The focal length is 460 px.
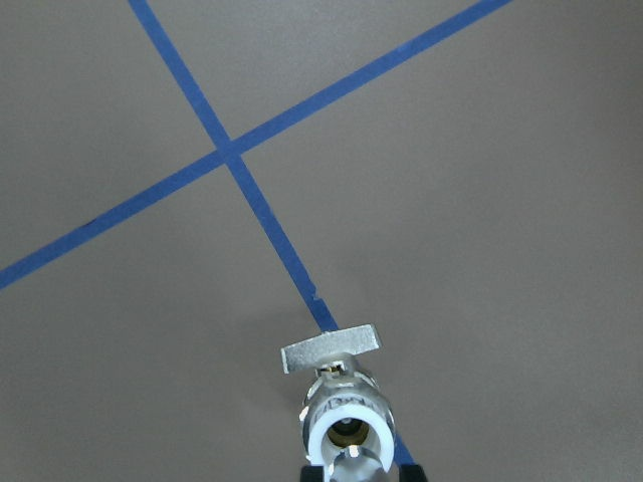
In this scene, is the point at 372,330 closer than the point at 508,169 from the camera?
Yes

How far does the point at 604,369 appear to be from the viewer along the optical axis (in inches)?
10.83

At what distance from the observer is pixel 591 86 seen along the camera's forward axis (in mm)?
287

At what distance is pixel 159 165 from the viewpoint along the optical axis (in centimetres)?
28.3

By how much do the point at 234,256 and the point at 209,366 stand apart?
6.6cm

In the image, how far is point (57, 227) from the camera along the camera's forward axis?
28.1 cm

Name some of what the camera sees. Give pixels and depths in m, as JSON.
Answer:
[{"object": "flat handle", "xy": [331, 351], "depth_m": 0.229}]

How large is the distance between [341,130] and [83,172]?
0.159 m

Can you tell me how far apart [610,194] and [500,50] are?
0.111 meters

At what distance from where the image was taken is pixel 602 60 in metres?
0.289

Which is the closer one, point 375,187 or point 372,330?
point 372,330

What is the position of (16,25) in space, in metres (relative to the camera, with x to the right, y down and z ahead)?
(-0.192, -0.134, 0.289)

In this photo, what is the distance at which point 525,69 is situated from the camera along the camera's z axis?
0.288 meters

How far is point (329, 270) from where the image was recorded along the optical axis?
279mm

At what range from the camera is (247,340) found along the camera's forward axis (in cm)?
27.6

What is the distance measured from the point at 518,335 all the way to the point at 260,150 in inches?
7.55

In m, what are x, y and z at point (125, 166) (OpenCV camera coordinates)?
(-0.120, -0.045, 0.283)
